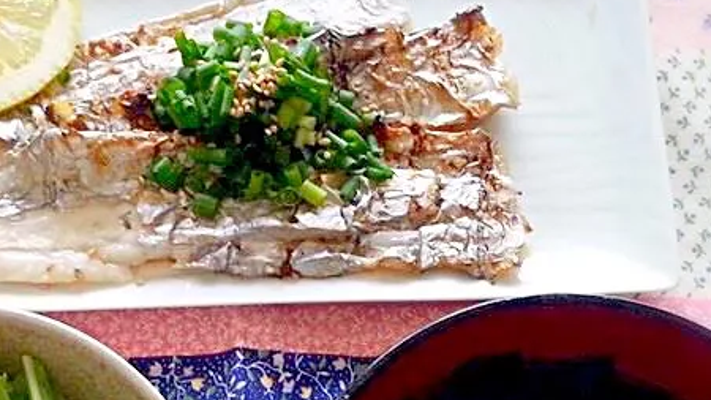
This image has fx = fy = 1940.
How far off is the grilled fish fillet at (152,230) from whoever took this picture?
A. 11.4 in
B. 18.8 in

B. 18.8 in

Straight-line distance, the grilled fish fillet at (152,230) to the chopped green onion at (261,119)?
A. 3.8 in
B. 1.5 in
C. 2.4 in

B. 1.5 in

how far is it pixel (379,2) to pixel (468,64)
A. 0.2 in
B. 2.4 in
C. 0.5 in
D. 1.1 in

D. 1.1 in

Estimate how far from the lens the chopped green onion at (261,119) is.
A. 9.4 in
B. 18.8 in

B. 18.8 in

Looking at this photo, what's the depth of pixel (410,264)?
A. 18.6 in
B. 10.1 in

A. 18.6 in

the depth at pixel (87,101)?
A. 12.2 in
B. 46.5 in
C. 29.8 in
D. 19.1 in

D. 19.1 in

